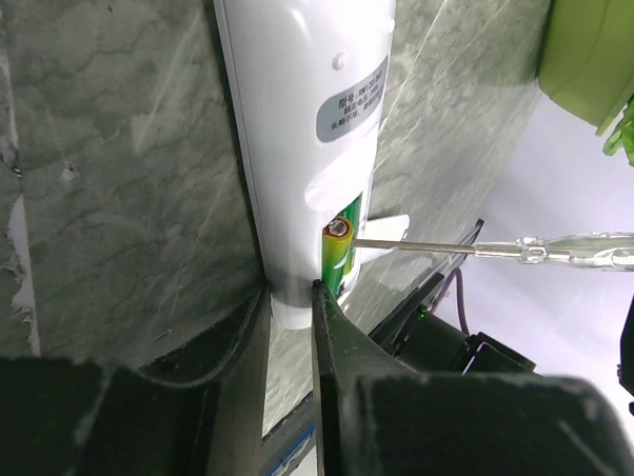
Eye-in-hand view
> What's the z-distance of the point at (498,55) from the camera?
Along the camera's viewing axis, the point at (498,55) is 262mm out.
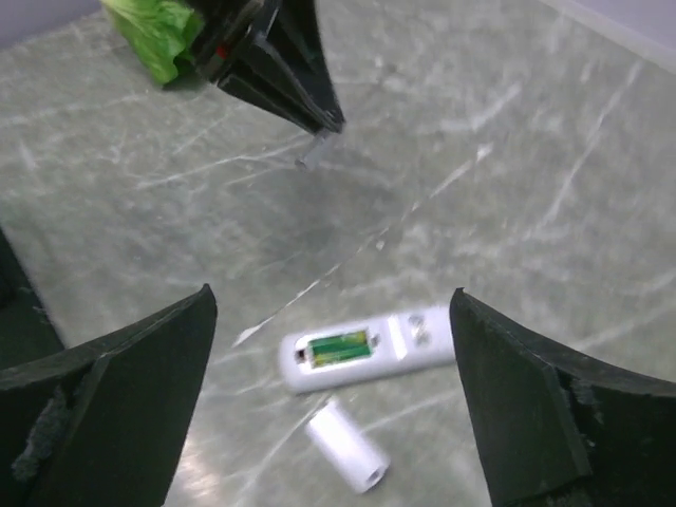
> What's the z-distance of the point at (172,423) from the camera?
Along the camera's viewing axis, the point at (172,423) is 113mm out.
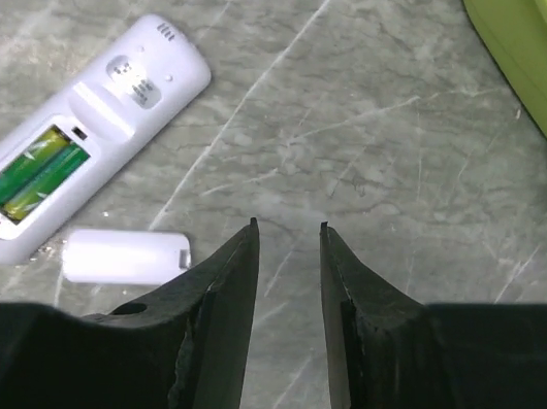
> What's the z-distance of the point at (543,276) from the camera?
Along the camera's viewing axis, the point at (543,276) is 297mm out.
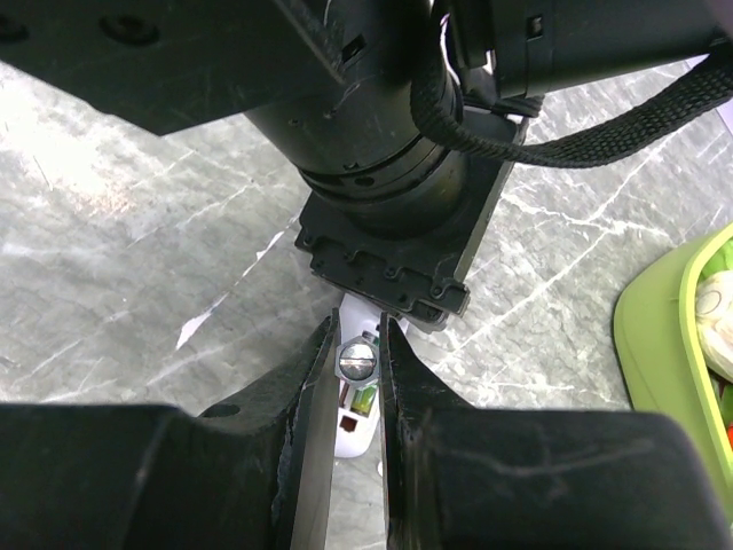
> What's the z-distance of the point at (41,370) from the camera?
Along the camera's viewing axis, the point at (41,370) is 203mm out.
